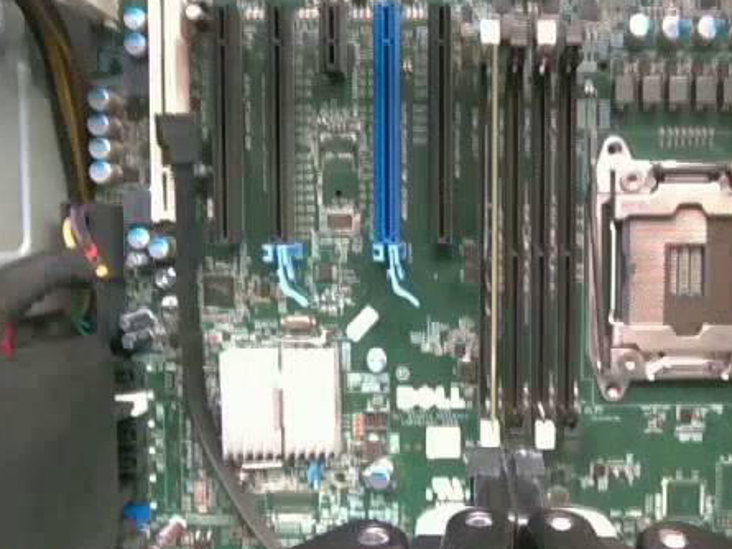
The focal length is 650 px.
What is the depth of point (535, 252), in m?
0.254
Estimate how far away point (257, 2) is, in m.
0.251
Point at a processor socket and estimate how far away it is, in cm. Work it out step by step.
Position in the image: (686, 235)
Endpoints: (685, 163), (685, 378)
Apparent size = 378 - 163 = 215 px
Real size ≈ 8.5 cm
Distance = focal length * real size / apparent size = 650 * 8.5 / 215 = 25.7 cm
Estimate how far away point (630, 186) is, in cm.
25.1
